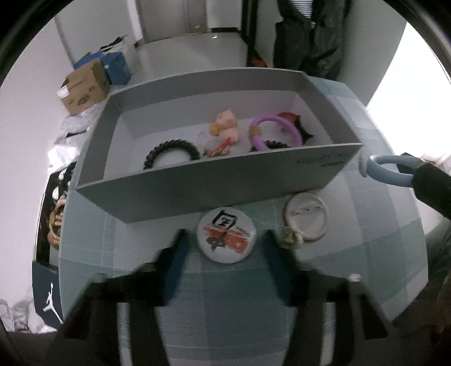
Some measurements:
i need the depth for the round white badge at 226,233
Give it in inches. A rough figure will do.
5 inches
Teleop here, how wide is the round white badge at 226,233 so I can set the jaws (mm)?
41 millimetres
